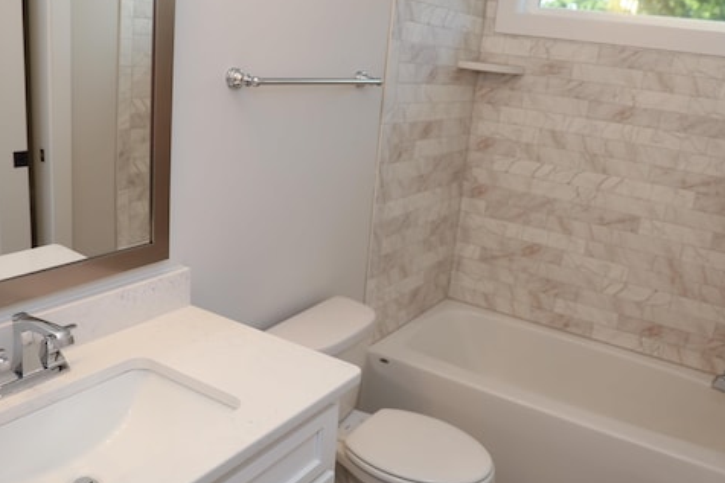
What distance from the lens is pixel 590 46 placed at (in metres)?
2.62

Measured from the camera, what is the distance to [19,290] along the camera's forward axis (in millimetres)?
1314

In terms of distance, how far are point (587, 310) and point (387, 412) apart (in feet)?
3.80

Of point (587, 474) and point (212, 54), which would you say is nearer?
point (212, 54)

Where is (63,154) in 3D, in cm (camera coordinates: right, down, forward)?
(-59, -17, 138)

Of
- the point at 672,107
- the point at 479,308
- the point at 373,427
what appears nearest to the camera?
the point at 373,427

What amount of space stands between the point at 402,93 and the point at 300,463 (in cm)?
143

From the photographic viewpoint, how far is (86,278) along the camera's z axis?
4.72 ft

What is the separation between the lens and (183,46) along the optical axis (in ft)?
5.09

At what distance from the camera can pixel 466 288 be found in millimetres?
3127

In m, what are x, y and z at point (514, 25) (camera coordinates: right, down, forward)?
(0.61, -0.87, 2.75)

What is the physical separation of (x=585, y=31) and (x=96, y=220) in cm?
198

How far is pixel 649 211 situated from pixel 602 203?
0.61 ft

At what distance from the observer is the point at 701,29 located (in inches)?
96.0

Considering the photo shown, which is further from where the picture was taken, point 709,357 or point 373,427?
point 709,357

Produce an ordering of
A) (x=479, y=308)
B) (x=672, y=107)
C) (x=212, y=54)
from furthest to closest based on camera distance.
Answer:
(x=479, y=308) > (x=672, y=107) > (x=212, y=54)

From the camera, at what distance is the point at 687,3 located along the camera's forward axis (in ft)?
8.24

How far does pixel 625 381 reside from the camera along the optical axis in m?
2.74

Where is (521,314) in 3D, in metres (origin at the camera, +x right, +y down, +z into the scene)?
(0.71, 0.33, 3.01)

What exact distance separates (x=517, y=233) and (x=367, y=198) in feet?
2.83

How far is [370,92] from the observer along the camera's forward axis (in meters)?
2.24

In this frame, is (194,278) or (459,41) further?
(459,41)

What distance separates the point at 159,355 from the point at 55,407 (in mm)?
223
